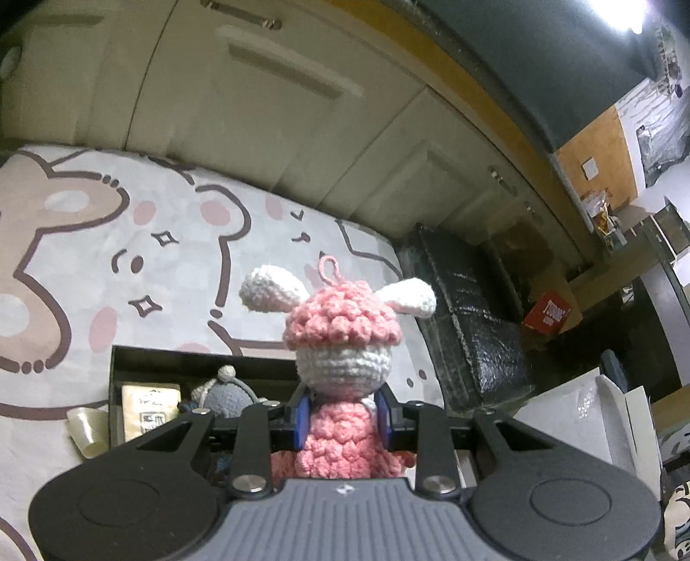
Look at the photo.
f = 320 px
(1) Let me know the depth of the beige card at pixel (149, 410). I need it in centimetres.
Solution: 21.5 cm
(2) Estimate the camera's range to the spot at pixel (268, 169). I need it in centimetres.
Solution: 45.6 cm
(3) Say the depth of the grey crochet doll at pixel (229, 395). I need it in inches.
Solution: 9.6 in
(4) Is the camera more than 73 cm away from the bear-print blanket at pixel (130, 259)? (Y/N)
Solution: N
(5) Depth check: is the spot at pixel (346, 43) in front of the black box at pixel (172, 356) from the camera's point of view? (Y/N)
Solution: N
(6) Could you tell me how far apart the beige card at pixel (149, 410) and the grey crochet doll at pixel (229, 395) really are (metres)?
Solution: 0.070 m
